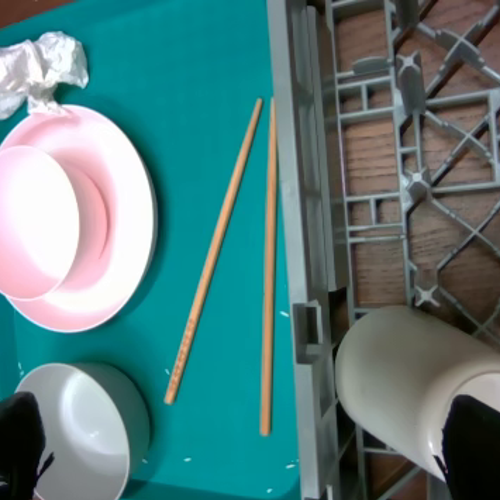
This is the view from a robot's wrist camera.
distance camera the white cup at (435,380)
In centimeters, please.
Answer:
The depth is 18.3 cm.
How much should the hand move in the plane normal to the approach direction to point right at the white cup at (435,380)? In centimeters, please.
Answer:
Shift 7.8 cm to the right and 5.2 cm down.
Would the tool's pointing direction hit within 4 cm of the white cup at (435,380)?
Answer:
no
